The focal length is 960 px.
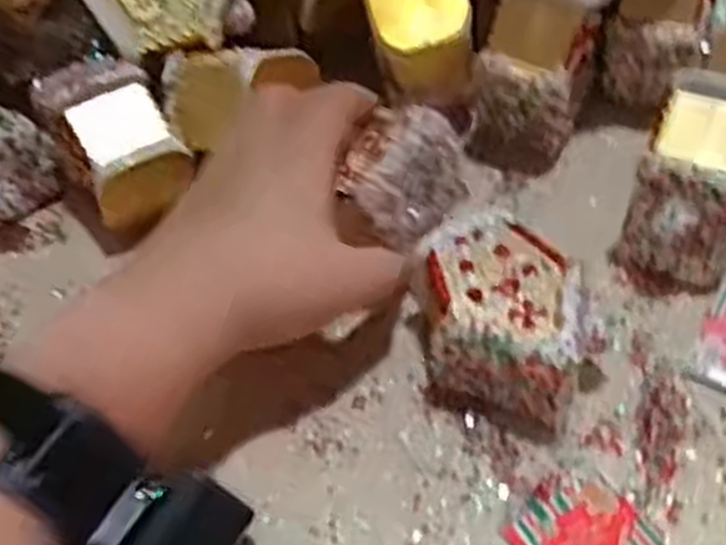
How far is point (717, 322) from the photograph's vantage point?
1.298 feet

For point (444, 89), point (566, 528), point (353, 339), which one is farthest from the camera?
point (444, 89)

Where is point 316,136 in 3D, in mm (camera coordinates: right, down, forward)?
(-18, -54, 388)

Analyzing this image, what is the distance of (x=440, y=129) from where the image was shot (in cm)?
40.6

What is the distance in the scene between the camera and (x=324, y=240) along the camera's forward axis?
0.36 meters

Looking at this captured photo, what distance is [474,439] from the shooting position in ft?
1.24

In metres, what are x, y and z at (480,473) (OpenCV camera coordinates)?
(0.046, 0.078, 0.369)

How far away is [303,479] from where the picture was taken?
373mm

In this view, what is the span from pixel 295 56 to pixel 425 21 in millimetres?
63

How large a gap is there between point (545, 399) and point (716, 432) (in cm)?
7.1

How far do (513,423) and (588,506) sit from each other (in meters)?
0.05

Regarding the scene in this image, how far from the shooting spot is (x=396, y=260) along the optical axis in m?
0.38

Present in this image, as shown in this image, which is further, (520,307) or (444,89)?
(444,89)

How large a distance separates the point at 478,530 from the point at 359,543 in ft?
0.15

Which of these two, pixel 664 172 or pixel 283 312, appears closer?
pixel 283 312

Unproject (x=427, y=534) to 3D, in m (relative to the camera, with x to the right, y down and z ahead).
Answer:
(0.024, 0.098, 0.354)

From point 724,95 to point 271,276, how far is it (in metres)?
0.21

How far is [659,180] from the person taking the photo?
1.311 ft

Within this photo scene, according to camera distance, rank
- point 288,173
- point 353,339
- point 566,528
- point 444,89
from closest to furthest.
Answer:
point 566,528, point 288,173, point 353,339, point 444,89

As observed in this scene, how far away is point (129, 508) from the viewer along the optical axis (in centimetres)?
32.6

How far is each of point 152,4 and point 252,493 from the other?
9.87 inches

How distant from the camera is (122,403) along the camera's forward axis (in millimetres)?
319

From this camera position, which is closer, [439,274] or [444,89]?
[439,274]
